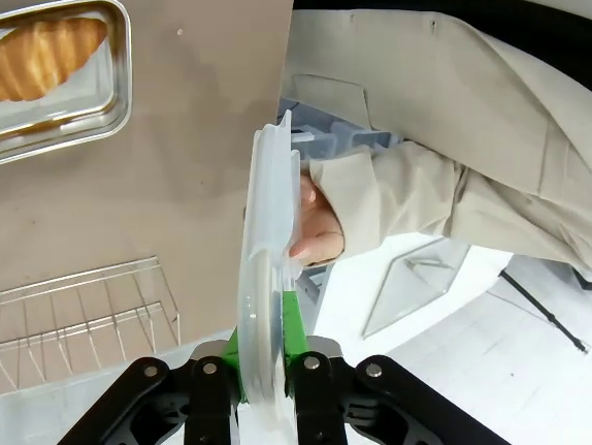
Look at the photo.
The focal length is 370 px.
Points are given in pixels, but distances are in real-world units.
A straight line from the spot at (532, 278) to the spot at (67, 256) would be 2910 millimetres long.
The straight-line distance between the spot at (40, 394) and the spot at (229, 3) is 1781 millimetres.
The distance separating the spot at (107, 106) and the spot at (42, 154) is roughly 85 millimetres.
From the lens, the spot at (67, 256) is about 394 millimetres away.
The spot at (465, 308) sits 2117 millimetres from the camera.
